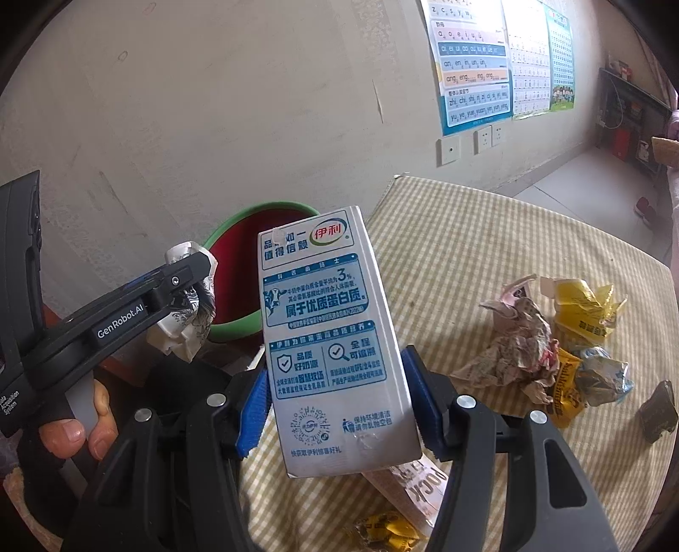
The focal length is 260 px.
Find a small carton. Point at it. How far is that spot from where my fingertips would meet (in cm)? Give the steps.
Where the fingertips would meet: at (342, 358), depth ≈ 12.9 cm
Small carton: at (343, 411), depth ≈ 8.3 cm
Forward = object depth - fingertip depth = 8.3 - 12.9 = -4.6 cm
Right of the fingertips ≈ 0.0 cm
Down from the fingertips ≈ 0.7 cm
Distance = sqrt(forward^2 + right^2 + down^2) = sqrt((-4.6)^2 + 0.0^2 + 0.7^2) = 4.7 cm
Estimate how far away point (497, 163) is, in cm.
77.6
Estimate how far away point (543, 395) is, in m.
0.14
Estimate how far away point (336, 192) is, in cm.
60.8
